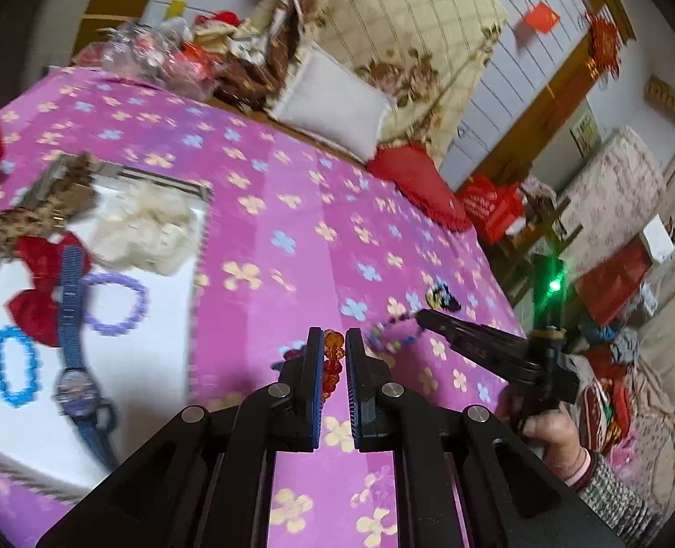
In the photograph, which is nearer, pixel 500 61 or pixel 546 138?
pixel 500 61

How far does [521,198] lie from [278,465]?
1594 mm

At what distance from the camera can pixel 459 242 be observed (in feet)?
2.782

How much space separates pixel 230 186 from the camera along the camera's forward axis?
1.276 feet

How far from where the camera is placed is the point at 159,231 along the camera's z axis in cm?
23.2

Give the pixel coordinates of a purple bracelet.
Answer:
(119, 303)

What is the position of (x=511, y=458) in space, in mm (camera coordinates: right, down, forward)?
(46, 48, 50)

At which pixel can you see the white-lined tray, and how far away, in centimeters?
(164, 374), 18.2 centimeters

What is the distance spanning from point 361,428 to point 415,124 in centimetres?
120.2

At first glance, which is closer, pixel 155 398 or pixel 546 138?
pixel 155 398

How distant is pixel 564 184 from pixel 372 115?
1587 millimetres

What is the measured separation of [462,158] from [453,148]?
9.5 cm

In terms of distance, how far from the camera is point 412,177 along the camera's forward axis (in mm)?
870

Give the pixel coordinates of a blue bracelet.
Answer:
(15, 367)

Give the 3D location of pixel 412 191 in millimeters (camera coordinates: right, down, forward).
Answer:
(243, -266, 849)

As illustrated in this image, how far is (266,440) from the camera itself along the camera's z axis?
6.2cm

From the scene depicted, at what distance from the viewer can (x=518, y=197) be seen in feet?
4.052

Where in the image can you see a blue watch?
(76, 383)

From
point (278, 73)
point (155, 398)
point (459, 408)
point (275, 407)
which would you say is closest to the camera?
point (275, 407)

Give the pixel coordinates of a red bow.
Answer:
[42,283]

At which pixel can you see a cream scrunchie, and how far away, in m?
(146, 229), 0.218 m

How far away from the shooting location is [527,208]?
1.236m

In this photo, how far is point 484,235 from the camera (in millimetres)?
1253
